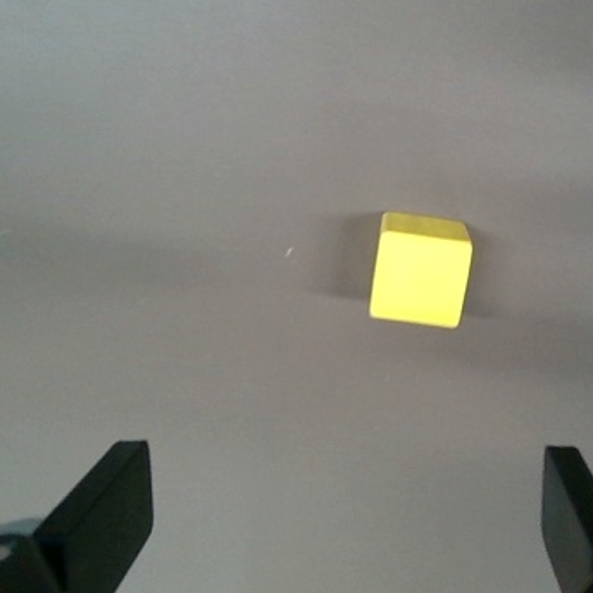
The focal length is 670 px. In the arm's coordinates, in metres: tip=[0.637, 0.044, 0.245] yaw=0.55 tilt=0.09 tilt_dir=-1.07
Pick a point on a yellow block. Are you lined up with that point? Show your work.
Yellow block: pixel (421, 269)
Spot straight below the gripper: (374, 256)
Gap right in the picture ~ 0.024 m
Gap up in the picture ~ -0.008 m
Picture right, in the arm's axes = (cos(yaw), sin(yaw)) = (cos(0.55), sin(0.55)) = (0.853, 0.523)
Picture up, in the arm's axes = (-sin(yaw), cos(yaw)) = (-0.523, 0.853)
Move = gap right * picture right + gap up * picture up = 0.024 * (0.853, 0.523) + (-0.008) * (-0.523, 0.853) = (0.025, 0.006) m
New position = tip + move = (0.637, 0.044) + (0.025, 0.006) = (0.662, 0.050) m
Distance to move = sqrt(0.025**2 + 0.006**2) = 0.026 m
Lined up (within 0.02 m)? 0.026 >= 0.02, so no
